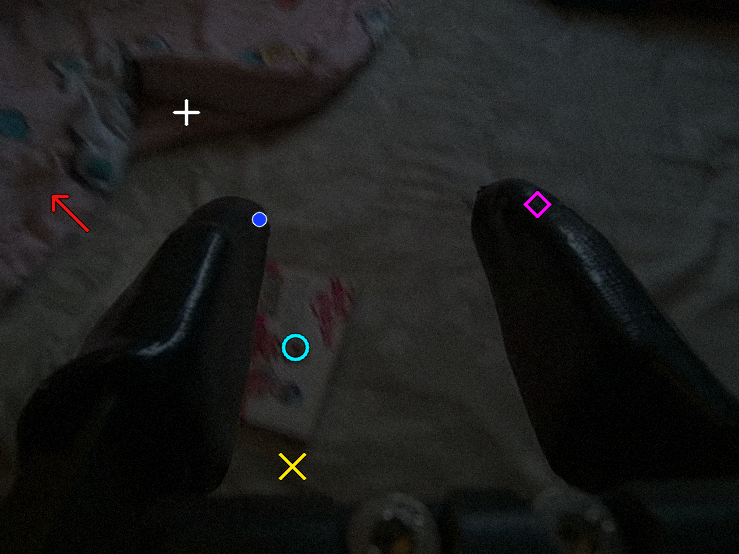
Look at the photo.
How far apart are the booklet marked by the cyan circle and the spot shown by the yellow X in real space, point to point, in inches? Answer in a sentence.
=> The actual distance between the booklet marked by the cyan circle and the spot shown by the yellow X is close to 3.8 inches.
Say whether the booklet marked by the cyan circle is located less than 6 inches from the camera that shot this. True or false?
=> False.
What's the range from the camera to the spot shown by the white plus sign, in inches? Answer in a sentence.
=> Measured from the camera, the spot shown by the white plus sign is 22.0 inches away.
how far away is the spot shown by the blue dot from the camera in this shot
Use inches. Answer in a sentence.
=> Looking through the camera, the spot shown by the blue dot is about 3.5 inches away.
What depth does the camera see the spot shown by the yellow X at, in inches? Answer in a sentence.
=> From the lens, the spot shown by the yellow X is about 13.2 inches away.
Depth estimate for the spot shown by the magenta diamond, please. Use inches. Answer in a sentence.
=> Seen from the camera, the spot shown by the magenta diamond lies at a depth of 3.0 inches.
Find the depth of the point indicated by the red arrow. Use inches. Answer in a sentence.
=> The range from the camera to the point indicated by the red arrow is 17.9 inches.
